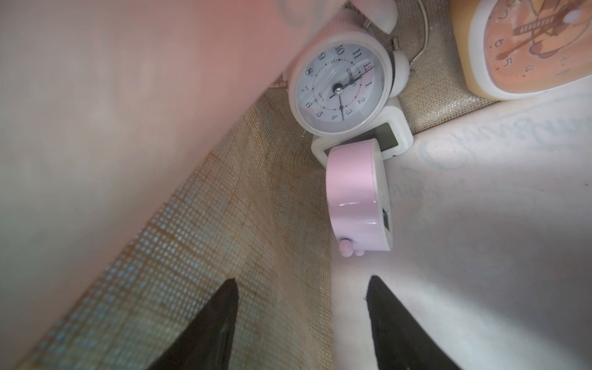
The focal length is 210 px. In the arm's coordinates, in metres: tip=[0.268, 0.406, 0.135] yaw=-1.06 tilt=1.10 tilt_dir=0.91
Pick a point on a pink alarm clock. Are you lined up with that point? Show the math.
Pink alarm clock: pixel (360, 161)
Spot straight below the gripper: (382, 302)
Offset right in the picture: about 0.023 m (measured in the arm's xy plane; from this camera angle, the point appears left of the landing spot)
Offset up in the picture: about 0.086 m
Picture right, in the arm's axes = (cos(yaw), sin(yaw)) = (cos(-1.06), sin(-1.06)) = (0.489, -0.872)
Picture up, in the arm's axes = (-sin(yaw), cos(yaw)) = (0.872, 0.489)
Move = offset right * picture right + offset up * picture up = 0.023 * (0.489, -0.872) + 0.086 * (0.872, 0.489) = (0.086, 0.022) m
Target = tip + move = (0.268, 0.406) + (0.086, 0.022) = (0.354, 0.428) m
Length of the move = sqrt(0.086^2 + 0.022^2) = 0.089 m
Lined up (within 0.02 m)? 0.089 >= 0.02, so no
